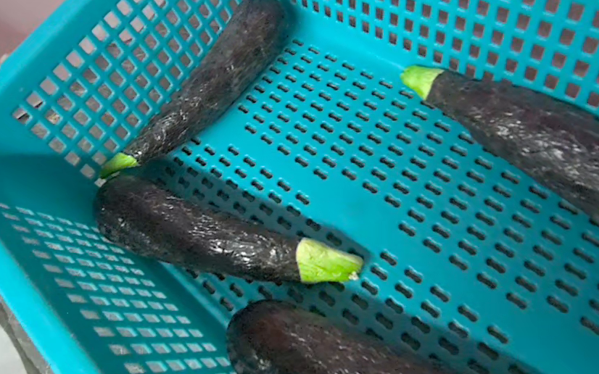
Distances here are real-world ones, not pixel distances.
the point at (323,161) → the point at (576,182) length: 136 millimeters
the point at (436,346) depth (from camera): 251 millimeters
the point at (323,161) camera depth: 309 millimeters
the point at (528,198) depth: 269 millimeters
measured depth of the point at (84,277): 235 millimeters
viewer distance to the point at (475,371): 243 millimeters
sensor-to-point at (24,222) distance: 243 millimeters
